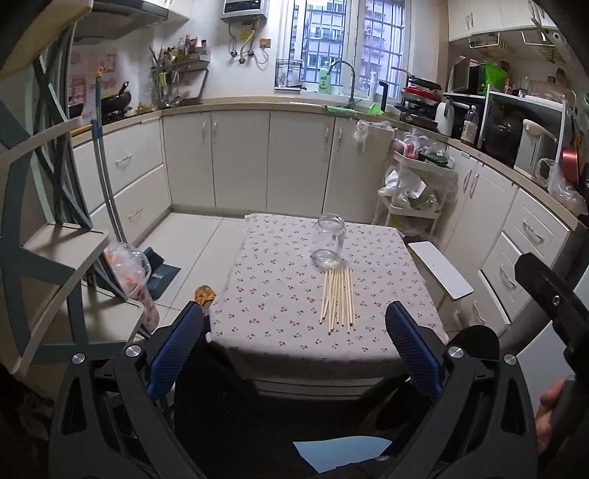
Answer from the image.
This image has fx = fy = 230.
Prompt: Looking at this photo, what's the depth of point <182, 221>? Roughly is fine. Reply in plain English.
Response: About 1.5 metres from the camera.

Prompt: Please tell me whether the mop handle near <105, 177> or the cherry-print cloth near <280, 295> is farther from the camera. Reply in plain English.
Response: I think the mop handle.

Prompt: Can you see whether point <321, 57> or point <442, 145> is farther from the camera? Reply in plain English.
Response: Point <321, 57> sits farther back.

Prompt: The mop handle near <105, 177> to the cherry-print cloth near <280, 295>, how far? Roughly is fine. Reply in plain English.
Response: That's roughly 0.8 metres.

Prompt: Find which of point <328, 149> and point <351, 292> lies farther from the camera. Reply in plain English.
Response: Looks like point <328, 149>.

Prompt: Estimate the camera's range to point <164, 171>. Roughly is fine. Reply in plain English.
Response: Approximately 1.4 metres.

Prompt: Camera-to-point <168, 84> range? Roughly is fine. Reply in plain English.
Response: Estimated at 1.3 metres.

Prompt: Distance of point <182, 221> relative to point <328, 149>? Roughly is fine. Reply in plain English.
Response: Best guess: 1.1 metres.

